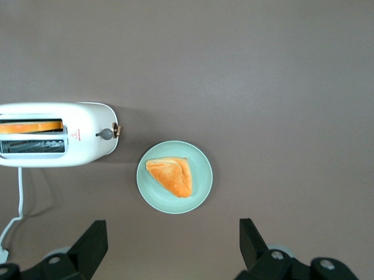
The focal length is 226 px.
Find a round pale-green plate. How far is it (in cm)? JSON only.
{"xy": [202, 181], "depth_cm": 60.4}
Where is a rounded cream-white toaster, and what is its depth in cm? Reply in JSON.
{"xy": [88, 148], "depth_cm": 44.1}
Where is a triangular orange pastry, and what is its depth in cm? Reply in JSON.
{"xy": [171, 176], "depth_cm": 56.2}
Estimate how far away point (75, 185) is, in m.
0.613
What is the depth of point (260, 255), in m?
0.102
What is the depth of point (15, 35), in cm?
56.4
